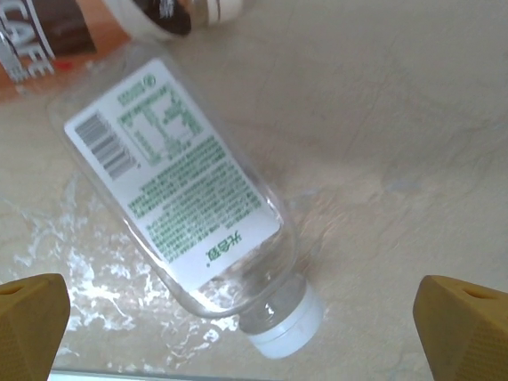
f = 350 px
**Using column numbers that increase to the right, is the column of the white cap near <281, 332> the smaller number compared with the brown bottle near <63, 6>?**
No.

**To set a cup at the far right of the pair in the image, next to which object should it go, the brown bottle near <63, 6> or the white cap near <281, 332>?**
The white cap.

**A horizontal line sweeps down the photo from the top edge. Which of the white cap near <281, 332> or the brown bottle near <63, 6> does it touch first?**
The brown bottle.

